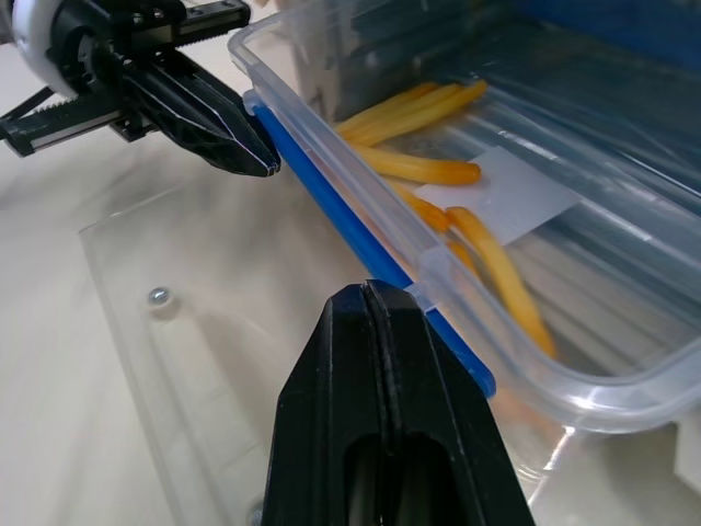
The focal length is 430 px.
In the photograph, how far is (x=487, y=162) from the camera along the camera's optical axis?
20.1 centimetres

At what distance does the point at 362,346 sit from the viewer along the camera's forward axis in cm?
6.9

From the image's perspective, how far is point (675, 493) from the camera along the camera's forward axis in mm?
128

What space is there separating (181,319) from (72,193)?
0.536 feet

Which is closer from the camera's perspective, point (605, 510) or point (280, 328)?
point (605, 510)

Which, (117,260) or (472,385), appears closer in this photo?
(472,385)

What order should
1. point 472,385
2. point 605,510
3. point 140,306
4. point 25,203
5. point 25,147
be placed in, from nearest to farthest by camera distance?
point 472,385 → point 605,510 → point 25,147 → point 140,306 → point 25,203

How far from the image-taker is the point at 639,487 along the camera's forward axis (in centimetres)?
13.1

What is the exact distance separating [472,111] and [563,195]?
7.5cm

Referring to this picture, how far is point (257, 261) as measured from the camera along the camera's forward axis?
0.738ft

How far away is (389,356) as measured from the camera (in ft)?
0.22

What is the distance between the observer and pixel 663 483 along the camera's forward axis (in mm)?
130

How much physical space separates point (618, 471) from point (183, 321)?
181mm

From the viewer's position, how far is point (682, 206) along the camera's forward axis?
174 mm

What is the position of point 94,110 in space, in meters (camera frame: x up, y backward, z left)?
(0.061, -0.174, 0.101)

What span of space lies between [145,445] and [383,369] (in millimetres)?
142

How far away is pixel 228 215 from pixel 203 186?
4.0cm

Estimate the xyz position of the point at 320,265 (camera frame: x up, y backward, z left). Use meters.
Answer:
(-0.003, -0.216, 0.012)

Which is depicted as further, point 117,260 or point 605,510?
point 117,260

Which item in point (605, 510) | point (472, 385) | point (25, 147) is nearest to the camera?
point (472, 385)

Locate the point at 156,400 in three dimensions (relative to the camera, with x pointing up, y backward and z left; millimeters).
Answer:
(-58, -178, 78)

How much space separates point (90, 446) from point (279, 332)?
0.09 meters

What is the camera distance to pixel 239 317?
20.2 cm
